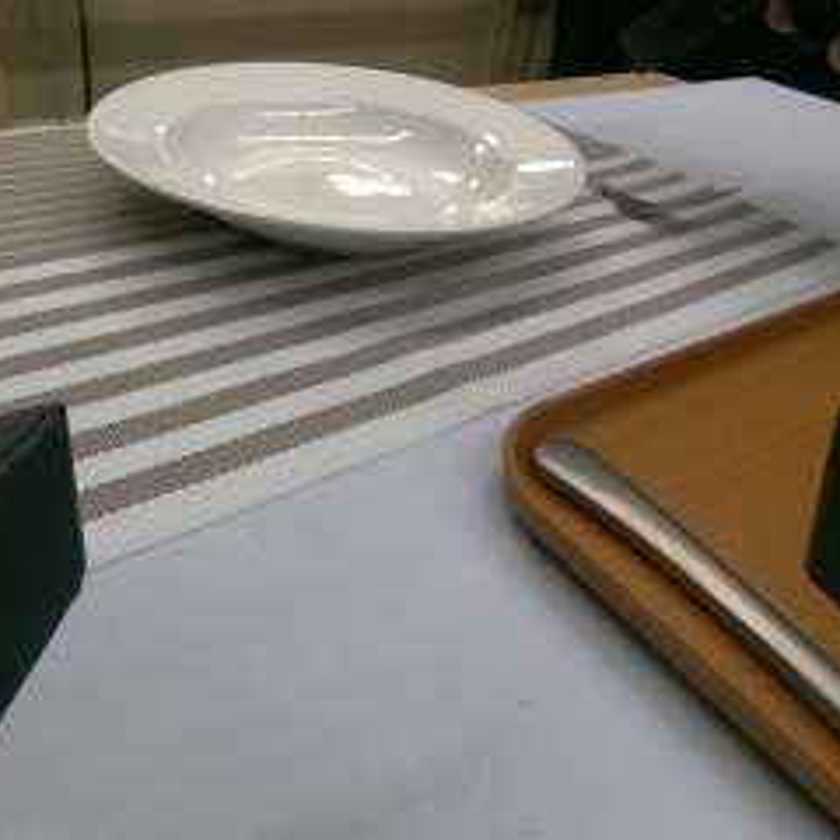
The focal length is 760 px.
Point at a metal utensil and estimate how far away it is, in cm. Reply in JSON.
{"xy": [635, 204], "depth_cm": 39.5}
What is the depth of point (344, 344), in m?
0.261
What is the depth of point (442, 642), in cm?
17.0
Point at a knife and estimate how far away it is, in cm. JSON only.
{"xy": [572, 467], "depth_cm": 20.5}
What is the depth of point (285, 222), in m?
0.252
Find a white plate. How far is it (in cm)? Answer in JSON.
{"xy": [344, 159], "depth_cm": 38.3}
